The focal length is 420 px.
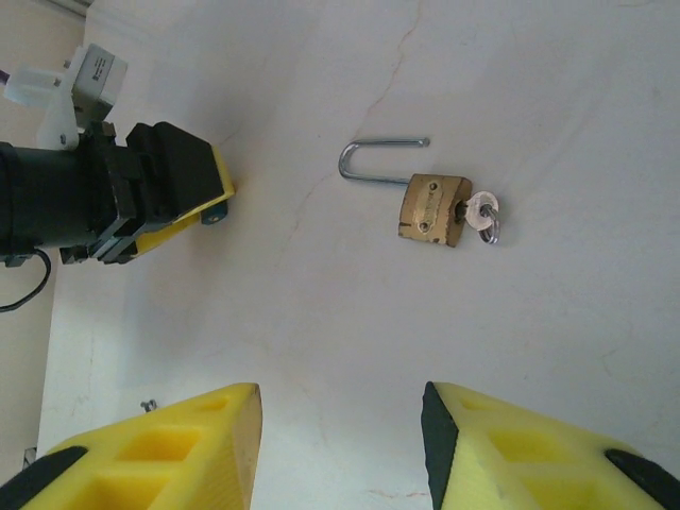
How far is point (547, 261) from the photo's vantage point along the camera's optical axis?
156 mm

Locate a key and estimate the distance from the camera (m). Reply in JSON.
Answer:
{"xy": [480, 210], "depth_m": 0.172}

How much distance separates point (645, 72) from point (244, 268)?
23.7 centimetres

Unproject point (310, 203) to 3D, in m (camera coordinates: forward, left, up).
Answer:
(0.250, 0.016, 0.031)

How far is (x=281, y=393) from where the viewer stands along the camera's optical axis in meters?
0.25

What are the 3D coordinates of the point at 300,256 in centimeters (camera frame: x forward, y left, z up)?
(25.2, 2.3, -0.1)

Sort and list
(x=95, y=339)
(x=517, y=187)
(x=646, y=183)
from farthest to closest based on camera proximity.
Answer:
(x=95, y=339) → (x=517, y=187) → (x=646, y=183)

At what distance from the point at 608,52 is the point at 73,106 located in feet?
0.90

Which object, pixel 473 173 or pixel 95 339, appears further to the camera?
pixel 95 339

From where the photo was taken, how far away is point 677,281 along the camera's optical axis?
12.9 cm

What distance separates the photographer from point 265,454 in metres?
0.26

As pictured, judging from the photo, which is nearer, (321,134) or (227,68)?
(321,134)

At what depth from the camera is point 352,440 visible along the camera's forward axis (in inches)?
8.34

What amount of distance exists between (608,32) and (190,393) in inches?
13.18

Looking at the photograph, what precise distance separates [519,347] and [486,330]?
14 millimetres

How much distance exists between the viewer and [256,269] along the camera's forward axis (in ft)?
0.92

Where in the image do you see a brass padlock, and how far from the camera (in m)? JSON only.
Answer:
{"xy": [434, 210], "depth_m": 0.177}

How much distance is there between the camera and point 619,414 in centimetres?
13.6

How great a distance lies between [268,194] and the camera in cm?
28.0
